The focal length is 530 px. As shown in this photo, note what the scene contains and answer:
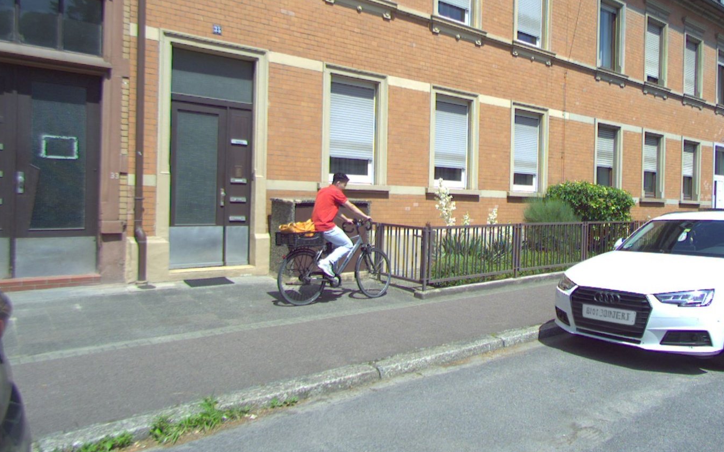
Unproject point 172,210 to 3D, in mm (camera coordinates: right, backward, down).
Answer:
(-2710, -7976, -224)

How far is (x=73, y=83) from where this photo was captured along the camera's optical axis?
23.8 feet

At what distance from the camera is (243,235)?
28.1 feet

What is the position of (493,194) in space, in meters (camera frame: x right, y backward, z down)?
(2.88, -11.31, -0.66)

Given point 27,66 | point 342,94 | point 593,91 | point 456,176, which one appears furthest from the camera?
point 593,91

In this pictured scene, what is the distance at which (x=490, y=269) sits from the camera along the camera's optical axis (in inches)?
335

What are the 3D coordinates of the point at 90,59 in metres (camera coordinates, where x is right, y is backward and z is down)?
(-3.51, -7.20, -2.10)

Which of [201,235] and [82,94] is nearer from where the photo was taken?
[82,94]

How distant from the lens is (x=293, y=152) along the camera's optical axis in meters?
8.78

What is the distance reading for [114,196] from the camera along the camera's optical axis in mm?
7391

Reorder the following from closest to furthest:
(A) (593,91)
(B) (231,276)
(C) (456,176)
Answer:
1. (B) (231,276)
2. (C) (456,176)
3. (A) (593,91)

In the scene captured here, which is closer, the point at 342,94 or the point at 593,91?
the point at 342,94

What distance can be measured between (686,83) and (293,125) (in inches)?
534

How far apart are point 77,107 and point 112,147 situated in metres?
0.66

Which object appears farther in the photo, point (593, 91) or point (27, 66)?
point (593, 91)

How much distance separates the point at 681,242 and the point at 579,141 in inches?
266

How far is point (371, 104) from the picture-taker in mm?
9733

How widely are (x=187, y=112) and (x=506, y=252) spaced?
6.24 m

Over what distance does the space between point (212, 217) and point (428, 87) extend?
15.5ft

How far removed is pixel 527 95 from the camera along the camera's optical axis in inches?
463

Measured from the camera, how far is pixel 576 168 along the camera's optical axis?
12860mm

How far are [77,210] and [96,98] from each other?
146 cm

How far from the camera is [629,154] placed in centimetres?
1408
